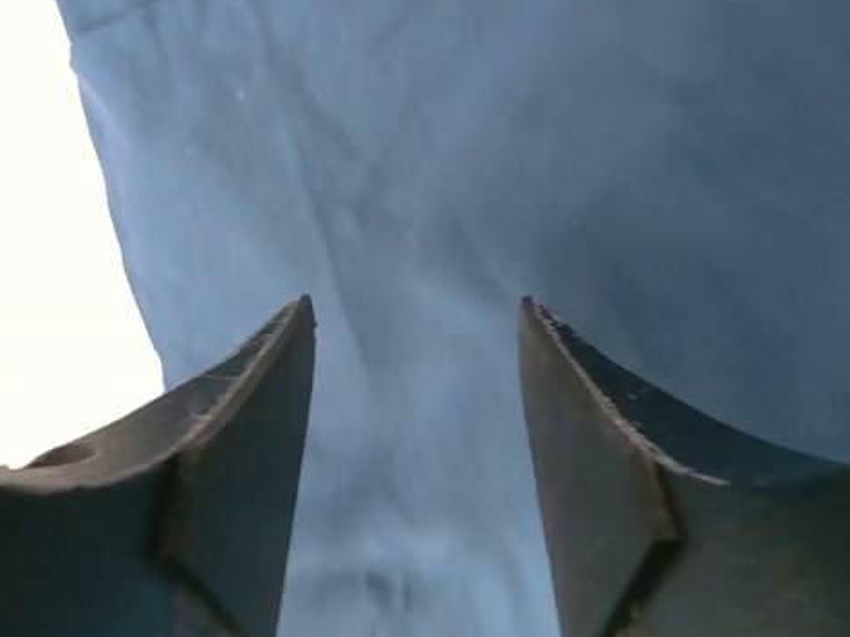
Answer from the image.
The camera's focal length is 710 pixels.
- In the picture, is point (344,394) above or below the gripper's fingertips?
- Below.
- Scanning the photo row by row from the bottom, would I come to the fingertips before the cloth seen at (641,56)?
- Yes.
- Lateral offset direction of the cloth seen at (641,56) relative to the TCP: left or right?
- Right.
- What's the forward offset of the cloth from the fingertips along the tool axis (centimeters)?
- 3.5 centimetres.
